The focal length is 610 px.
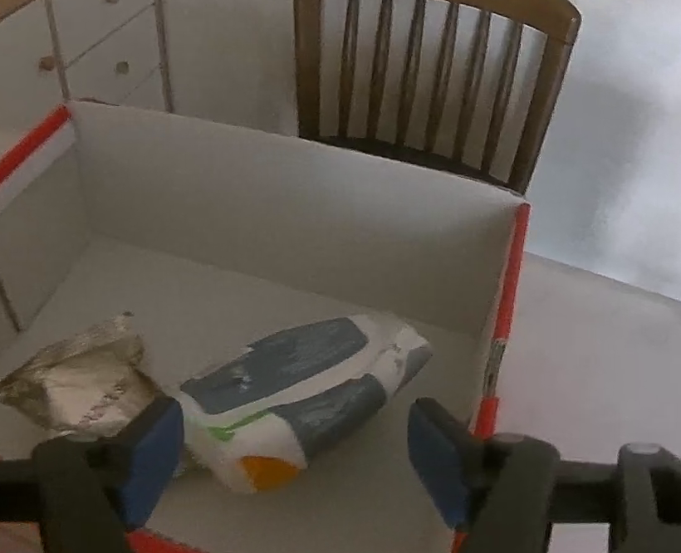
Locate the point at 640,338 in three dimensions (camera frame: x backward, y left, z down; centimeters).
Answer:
(-38.6, -20.5, 4.2)

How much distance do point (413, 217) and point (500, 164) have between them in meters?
0.778

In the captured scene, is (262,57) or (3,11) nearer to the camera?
(3,11)

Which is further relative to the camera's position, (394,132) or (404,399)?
(394,132)

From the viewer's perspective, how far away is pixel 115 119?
0.343 metres

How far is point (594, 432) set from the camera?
1.101 ft

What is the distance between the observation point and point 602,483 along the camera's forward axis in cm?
8.6

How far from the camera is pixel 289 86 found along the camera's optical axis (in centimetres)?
113.9

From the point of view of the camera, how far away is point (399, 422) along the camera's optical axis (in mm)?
332

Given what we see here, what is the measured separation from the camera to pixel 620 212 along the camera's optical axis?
1114 mm

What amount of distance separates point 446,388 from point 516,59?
2.432 ft

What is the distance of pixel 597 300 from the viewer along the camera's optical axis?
0.408 m

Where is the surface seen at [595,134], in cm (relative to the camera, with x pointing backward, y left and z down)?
(-102.1, -45.9, -25.0)

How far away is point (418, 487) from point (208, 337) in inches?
6.00

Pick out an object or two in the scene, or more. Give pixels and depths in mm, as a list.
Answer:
- white table (643,362): 373 mm
- crumpled foil wrapper (80,380): 289 mm
- wooden chair (426,64): 1006 mm
- grey-blue label (302,394): 279 mm

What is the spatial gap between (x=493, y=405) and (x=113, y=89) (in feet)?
3.186

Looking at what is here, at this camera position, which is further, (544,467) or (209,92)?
(209,92)

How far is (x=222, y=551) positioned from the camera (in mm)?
274
